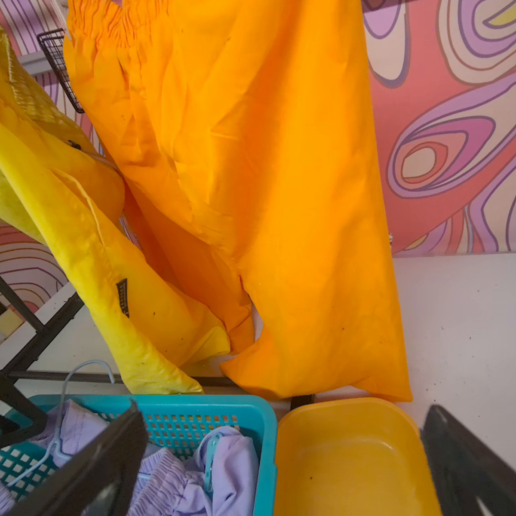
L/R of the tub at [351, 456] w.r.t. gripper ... right
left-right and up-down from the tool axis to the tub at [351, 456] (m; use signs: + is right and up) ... 0.08, -0.27
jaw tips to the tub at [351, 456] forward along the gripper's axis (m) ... 0.15
